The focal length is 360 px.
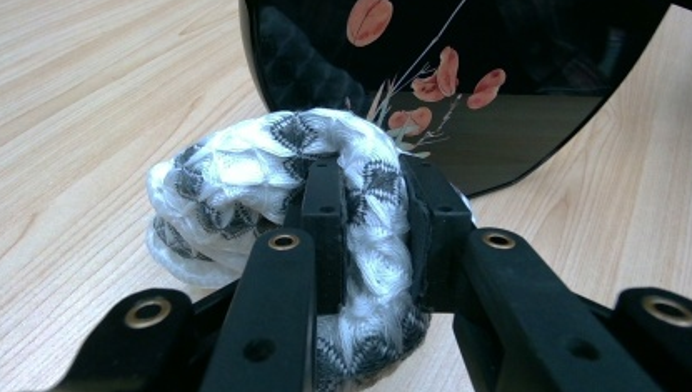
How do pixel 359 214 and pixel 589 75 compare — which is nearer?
pixel 359 214

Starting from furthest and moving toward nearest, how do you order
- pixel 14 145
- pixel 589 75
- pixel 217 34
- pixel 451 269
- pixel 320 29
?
pixel 217 34
pixel 14 145
pixel 589 75
pixel 320 29
pixel 451 269

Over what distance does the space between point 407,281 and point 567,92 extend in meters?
0.144

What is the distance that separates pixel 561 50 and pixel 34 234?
0.264 metres

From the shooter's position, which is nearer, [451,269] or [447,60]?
[451,269]

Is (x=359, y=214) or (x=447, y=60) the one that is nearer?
(x=359, y=214)

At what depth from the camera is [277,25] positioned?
0.125 meters

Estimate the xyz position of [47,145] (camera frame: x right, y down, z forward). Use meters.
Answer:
(-0.174, -0.029, 0.209)

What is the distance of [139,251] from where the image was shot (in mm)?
180

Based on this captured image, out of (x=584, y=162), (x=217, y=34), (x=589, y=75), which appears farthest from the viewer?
(x=217, y=34)

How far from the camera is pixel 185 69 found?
256 millimetres

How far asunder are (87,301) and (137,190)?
0.201 ft

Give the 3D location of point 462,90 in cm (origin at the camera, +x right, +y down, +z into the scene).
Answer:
(5.2, -4.7, 16.1)

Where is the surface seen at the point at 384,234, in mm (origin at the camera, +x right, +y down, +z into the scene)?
(10, 10, 91)

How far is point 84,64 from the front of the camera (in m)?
0.248

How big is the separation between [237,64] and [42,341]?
0.199 meters

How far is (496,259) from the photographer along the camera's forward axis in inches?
2.72

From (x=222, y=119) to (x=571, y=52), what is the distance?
0.194 metres

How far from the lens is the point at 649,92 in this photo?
0.295 meters

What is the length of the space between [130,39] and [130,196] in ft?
0.471

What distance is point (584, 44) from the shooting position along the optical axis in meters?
0.157

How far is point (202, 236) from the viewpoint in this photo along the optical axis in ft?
0.324

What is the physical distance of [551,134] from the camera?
0.192m
